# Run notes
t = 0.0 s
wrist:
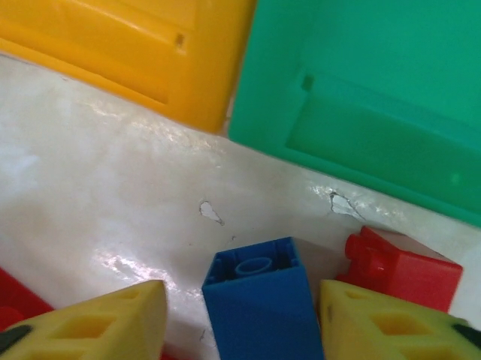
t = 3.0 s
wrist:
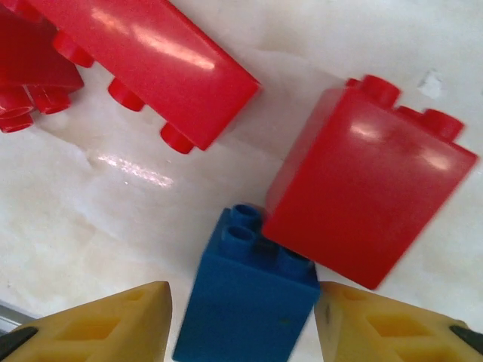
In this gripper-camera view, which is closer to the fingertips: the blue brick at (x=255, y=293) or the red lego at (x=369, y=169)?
The blue brick.
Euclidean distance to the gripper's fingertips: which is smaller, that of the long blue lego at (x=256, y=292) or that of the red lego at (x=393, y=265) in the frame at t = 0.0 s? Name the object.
The long blue lego.
